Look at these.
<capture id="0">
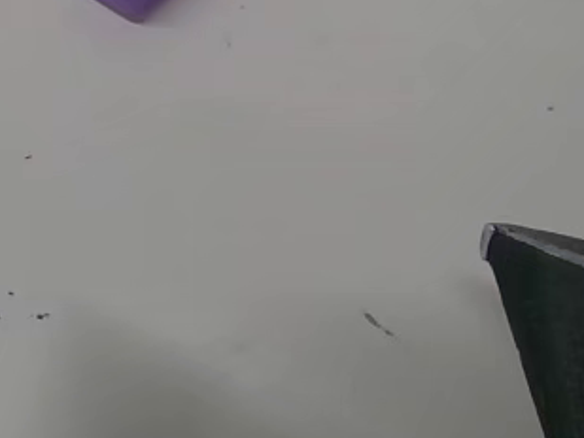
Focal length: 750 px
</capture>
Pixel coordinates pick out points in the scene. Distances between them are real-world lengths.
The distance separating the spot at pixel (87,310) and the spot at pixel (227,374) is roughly 3 cm.
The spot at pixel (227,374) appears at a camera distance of 12 cm.
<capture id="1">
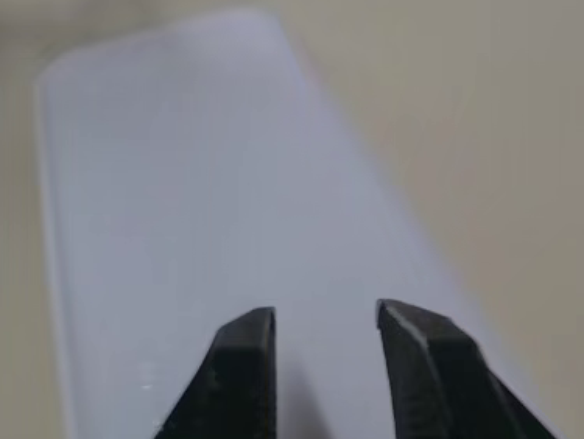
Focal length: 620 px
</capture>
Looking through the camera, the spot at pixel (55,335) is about 14 cm away.
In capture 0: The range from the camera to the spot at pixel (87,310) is 13 cm.
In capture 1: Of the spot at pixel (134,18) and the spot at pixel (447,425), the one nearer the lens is the spot at pixel (447,425).
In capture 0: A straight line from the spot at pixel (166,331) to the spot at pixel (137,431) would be 2 cm long.
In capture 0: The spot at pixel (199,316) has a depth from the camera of 13 cm.
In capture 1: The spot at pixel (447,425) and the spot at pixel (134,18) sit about 23 cm from each other.
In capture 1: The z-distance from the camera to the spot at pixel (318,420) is 10 cm.
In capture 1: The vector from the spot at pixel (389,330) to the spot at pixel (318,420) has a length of 2 cm.
